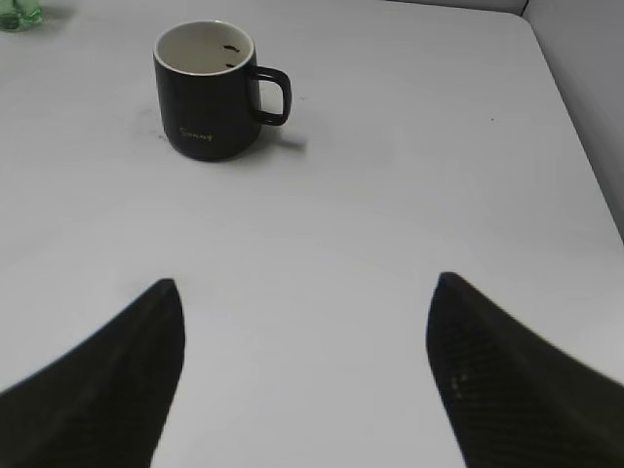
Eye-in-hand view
Robot, how far forward along the tool axis is the mug handle at (260, 73) from your fingertips? 30.1 cm.
what sideways move puts the gripper in line with the mug handle at (260, 73)? 3.3 cm left.
